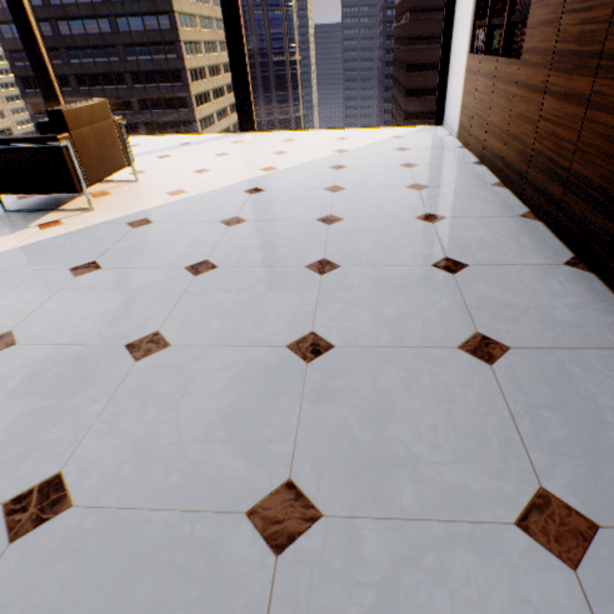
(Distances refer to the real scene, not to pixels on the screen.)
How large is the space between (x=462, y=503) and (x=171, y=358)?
49.9 inches

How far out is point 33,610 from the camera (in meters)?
1.04

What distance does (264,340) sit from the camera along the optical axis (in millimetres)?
1847

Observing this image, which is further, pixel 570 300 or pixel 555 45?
pixel 555 45

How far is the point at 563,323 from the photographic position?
178 cm

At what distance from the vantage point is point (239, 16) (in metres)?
5.40

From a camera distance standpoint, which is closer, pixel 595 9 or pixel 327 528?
pixel 327 528

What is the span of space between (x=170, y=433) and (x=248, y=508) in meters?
0.42

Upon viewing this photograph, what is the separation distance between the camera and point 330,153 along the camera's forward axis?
4809mm

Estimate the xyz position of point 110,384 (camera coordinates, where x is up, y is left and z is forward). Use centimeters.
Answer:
(-31, 79, 169)

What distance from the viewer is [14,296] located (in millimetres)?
2356

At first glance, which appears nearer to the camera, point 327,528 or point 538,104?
point 327,528

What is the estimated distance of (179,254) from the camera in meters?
2.68

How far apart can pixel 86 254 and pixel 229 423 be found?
1942mm

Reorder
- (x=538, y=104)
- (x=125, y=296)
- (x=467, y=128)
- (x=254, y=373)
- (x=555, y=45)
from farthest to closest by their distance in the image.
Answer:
1. (x=467, y=128)
2. (x=538, y=104)
3. (x=555, y=45)
4. (x=125, y=296)
5. (x=254, y=373)

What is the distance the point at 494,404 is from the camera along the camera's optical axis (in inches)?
56.3

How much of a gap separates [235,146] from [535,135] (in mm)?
3838

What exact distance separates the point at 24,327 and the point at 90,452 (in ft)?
3.40

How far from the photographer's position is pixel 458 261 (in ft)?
7.65

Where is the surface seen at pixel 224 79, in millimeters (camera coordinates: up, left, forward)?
(42425, 15138, 74012)

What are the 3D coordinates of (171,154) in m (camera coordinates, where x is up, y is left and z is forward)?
(1.99, 1.74, 5.25)

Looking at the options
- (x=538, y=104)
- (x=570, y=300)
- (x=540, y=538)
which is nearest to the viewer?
(x=540, y=538)

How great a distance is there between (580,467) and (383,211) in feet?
7.43
